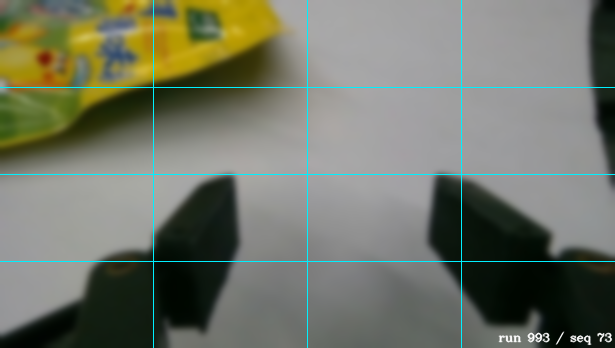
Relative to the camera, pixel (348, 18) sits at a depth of 24.4 cm.
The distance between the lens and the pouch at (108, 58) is 17.1 cm.
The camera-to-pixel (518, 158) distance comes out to 16.3 cm.
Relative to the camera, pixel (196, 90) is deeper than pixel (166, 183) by 4.0 cm.
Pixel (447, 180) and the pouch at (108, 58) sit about 18.1 cm from each other.
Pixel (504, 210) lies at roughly 7.4 cm from the camera.
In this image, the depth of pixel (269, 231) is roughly 13.5 cm.
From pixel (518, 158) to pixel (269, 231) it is 13.4 cm.
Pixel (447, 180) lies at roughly 9.1 cm from the camera.
